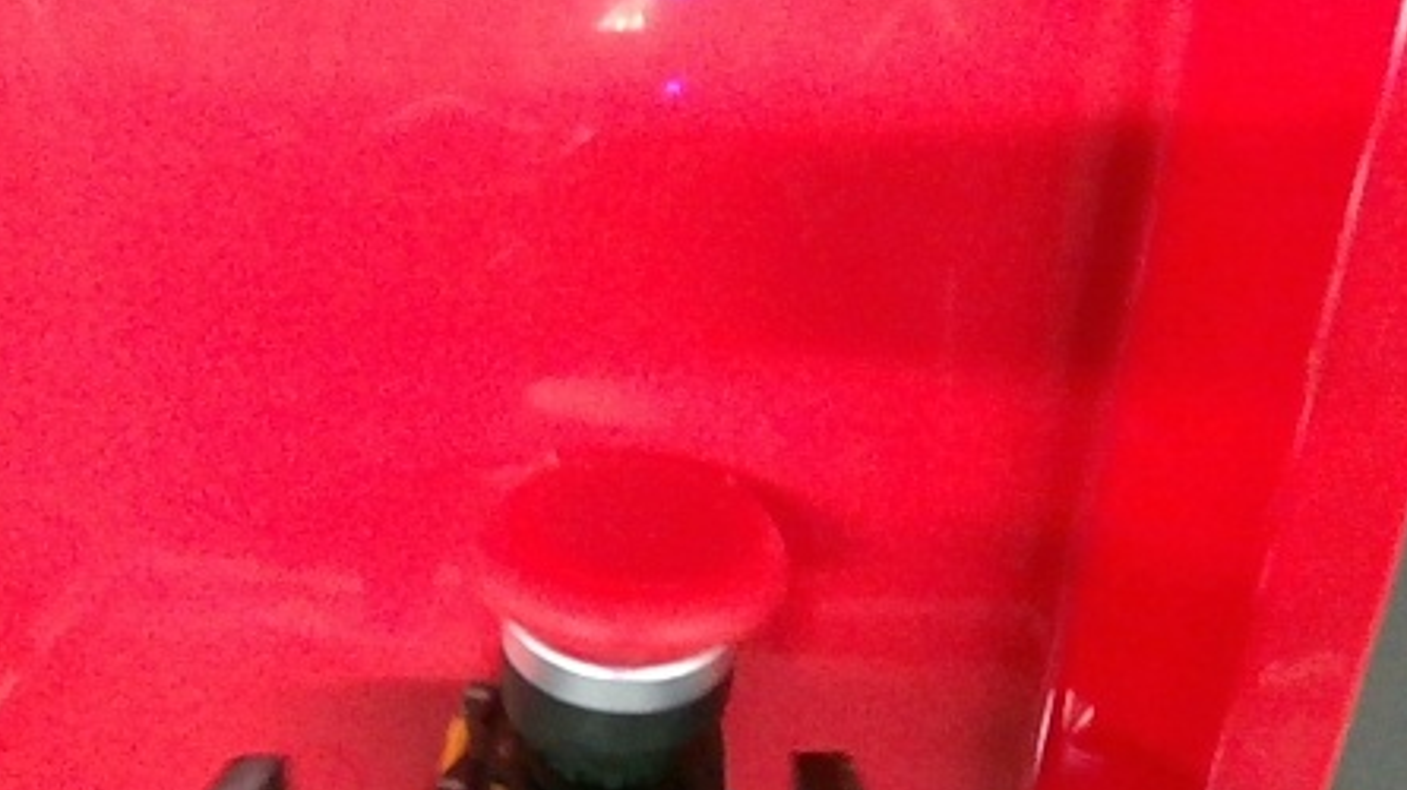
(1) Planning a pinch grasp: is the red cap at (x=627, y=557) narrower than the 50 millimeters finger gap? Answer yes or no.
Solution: yes
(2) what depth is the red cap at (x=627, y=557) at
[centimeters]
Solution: ~14.1 centimeters
